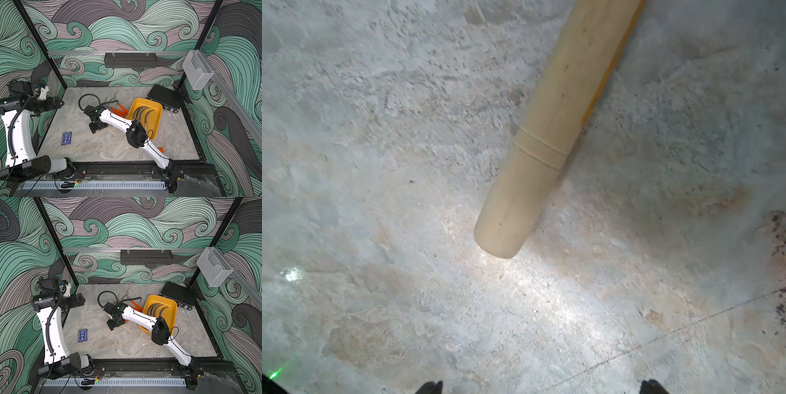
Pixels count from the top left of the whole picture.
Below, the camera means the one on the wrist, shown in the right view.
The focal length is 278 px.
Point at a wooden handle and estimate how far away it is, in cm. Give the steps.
Location: (538, 133)
Endpoints: (528, 103), (582, 129)
Size in the image = √((582 - 528)² + (129 - 103)²) = 60 px
True size ≈ 2.2 cm
Depth = focal length × true size / size in the image = 278 × 2.2 / 60 = 10.2 cm
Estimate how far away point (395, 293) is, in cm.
16.9
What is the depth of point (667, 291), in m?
0.138
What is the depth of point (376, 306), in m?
0.175
